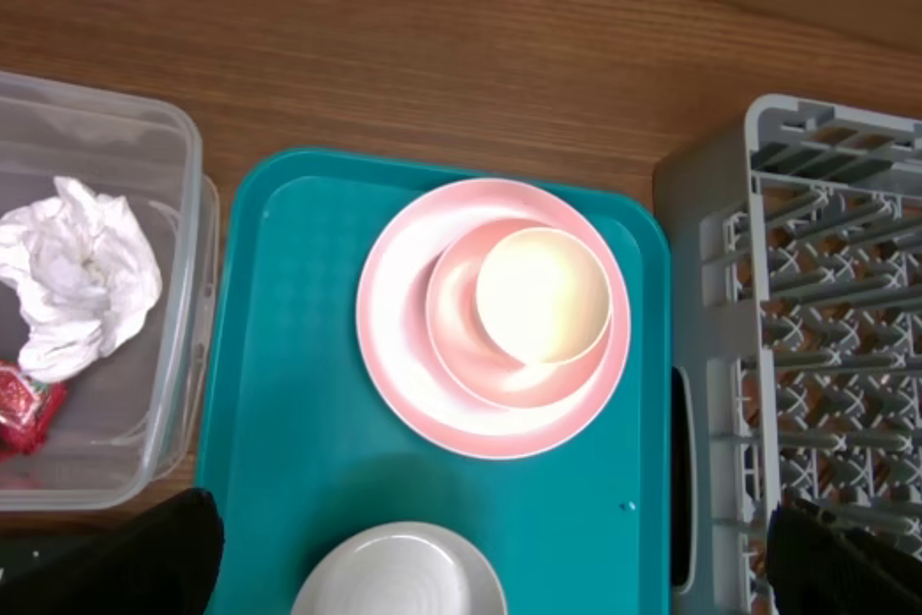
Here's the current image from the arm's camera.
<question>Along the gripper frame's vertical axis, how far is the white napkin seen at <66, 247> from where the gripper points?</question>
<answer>2.4 centimeters down</answer>
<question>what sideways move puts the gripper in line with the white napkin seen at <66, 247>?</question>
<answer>22.3 centimeters to the left</answer>
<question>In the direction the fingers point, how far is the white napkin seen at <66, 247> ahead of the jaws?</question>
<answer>~20.9 centimeters</answer>
